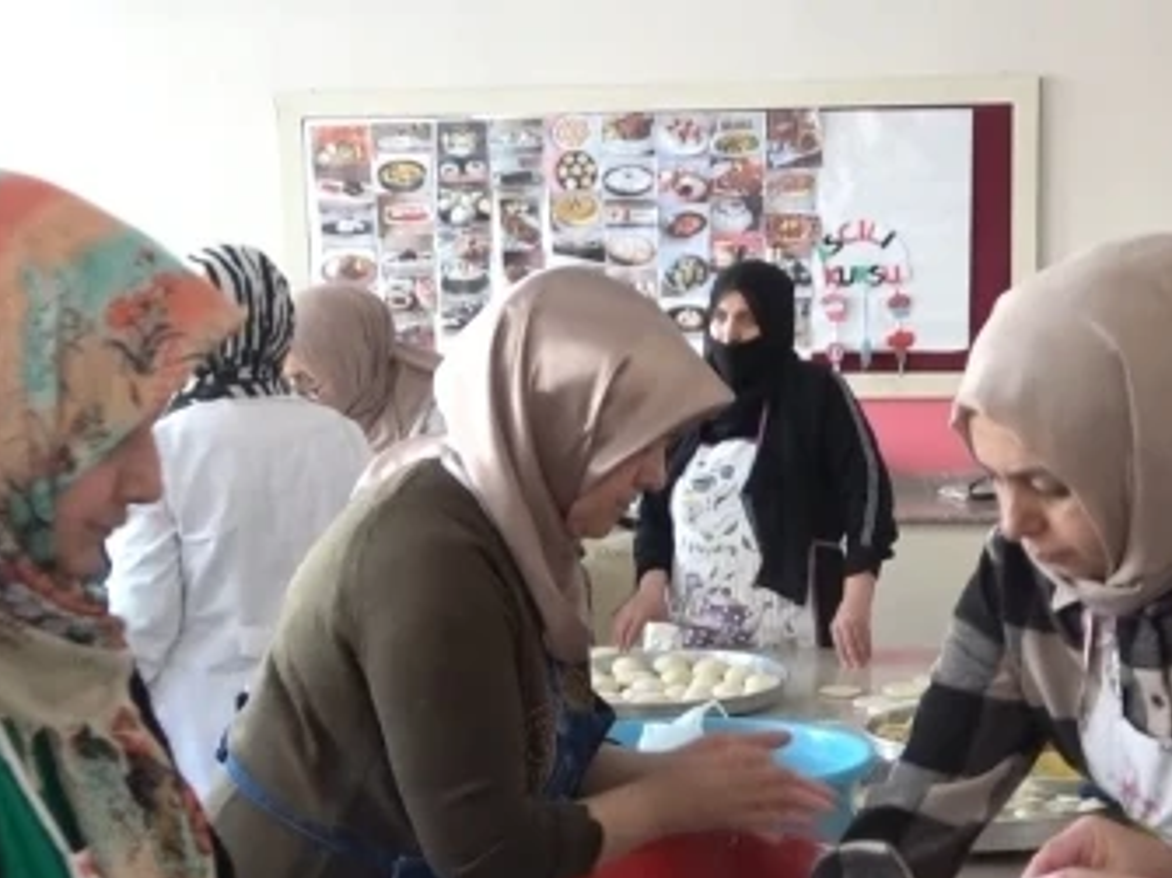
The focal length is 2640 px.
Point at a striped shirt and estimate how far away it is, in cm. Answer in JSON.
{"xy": [1166, 694], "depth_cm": 286.9}
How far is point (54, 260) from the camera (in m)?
2.063
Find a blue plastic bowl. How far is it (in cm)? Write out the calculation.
Location: (802, 757)
Opposite edges: (613, 725), (865, 778)
Apparent span = √((865 - 613)² + (778 - 725)²) = 258 px
Actual span ≈ 35.9 cm
Distance from the camera = focal length × actual span / apparent span = 2640 × 35.9 / 258 = 367.3 cm
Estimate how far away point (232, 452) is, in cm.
435.4
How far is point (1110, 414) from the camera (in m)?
2.717
